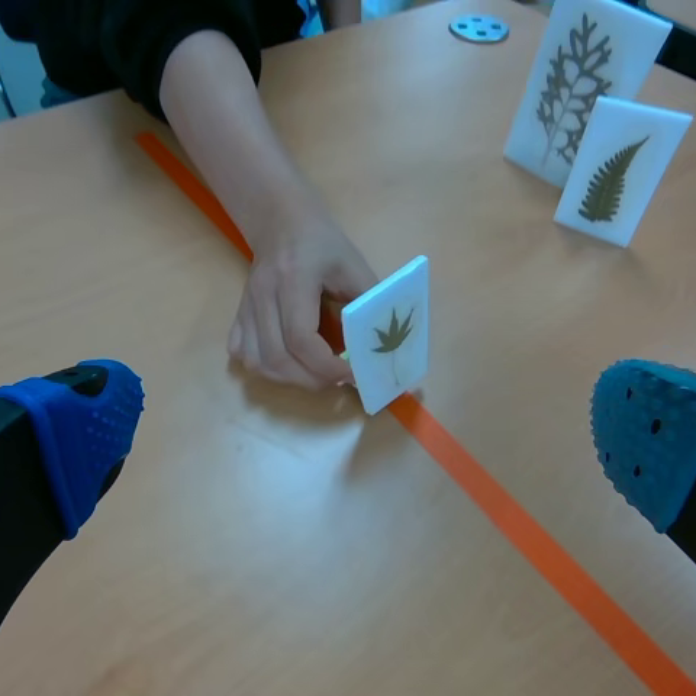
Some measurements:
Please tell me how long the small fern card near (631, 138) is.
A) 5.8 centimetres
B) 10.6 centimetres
B
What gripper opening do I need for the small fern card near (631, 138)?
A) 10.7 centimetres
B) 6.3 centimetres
B
